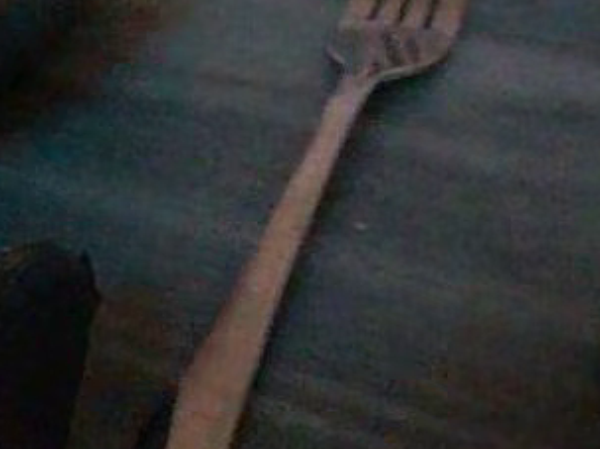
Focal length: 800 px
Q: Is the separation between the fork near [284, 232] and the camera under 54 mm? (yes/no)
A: no
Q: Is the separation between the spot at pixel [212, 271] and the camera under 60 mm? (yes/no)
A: no
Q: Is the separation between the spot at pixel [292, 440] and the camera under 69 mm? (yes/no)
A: no
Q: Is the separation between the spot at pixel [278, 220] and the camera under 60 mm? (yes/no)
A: no
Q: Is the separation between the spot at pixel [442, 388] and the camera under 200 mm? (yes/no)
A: yes
